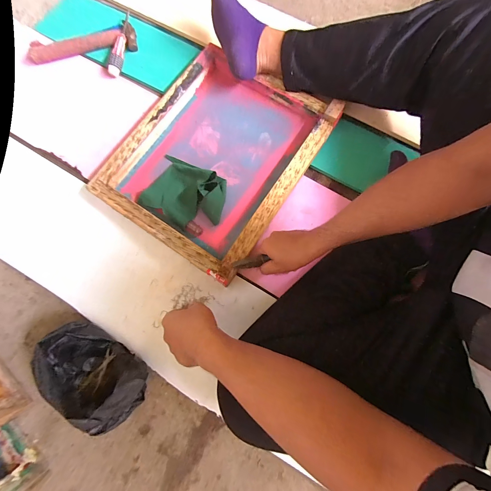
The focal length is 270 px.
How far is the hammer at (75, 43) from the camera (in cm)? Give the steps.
Opposite edges: (27, 51), (136, 36)
Physical span parallel to the image plane ≈ 28.0 cm
Span in the image = √((136 − 27)² + (51 − 36)²) = 110 px
Depth = focal length × physical span / span in the image = 270 × 28.0 / 110 = 68.7 cm
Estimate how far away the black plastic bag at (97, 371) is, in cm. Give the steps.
Opposite edges: (44, 336), (130, 414)
Physical span parallel to the image plane ≈ 20.5 cm
Span in the image = √((130 − 44)² + (414 − 336)²) = 116 px
Depth = focal length × physical span / span in the image = 270 × 20.5 / 116 = 47.7 cm
